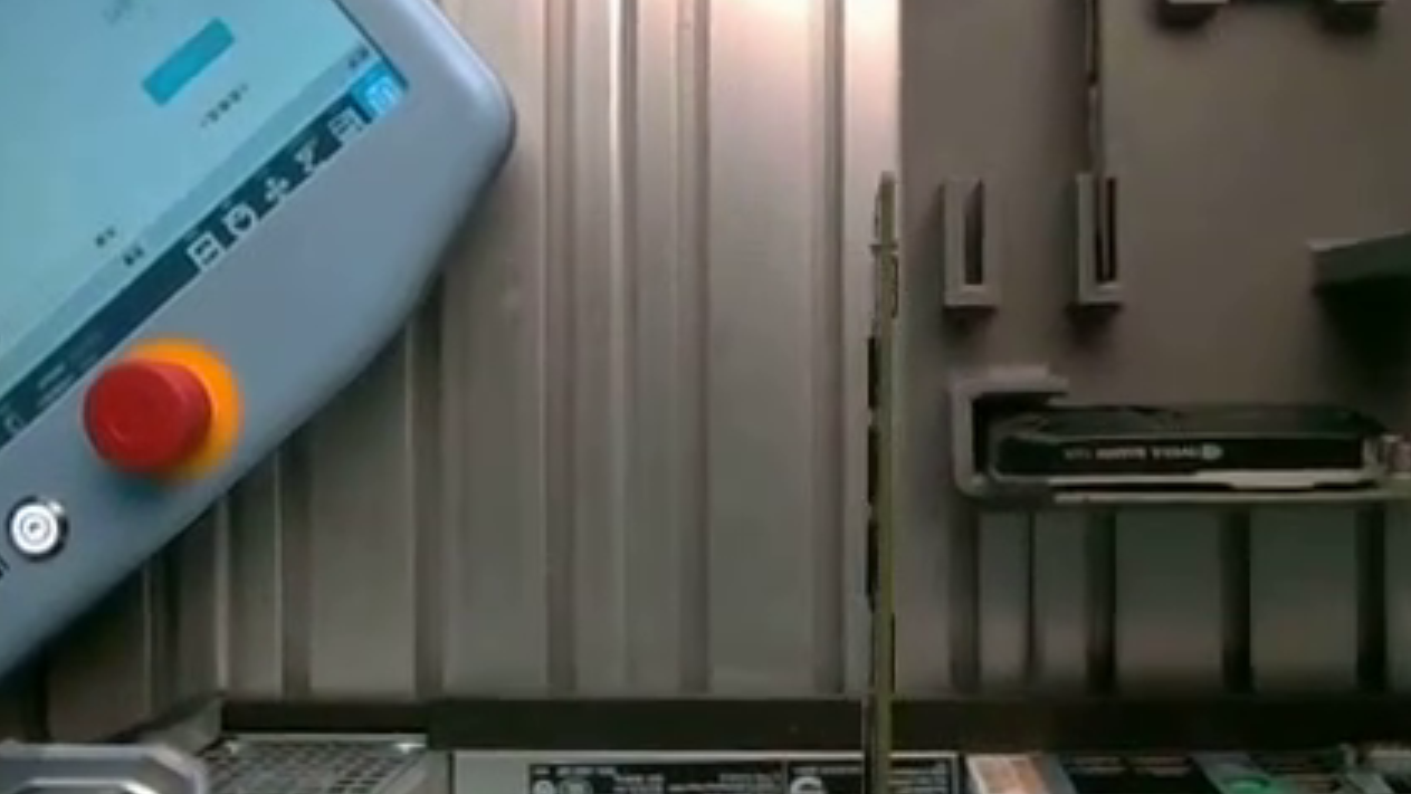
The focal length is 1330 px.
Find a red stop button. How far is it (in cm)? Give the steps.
Location: (145, 410)
Edges: (85, 417), (212, 417)
Size in pixels = 212 - 85 = 127 px
Physical size ≈ 3.1 cm
Depth = focal length × physical size / size in pixels = 1330 × 3.1 / 127 = 32.5 cm
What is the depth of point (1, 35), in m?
0.36
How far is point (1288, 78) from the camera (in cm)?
37.7
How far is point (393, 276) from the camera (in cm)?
35.2
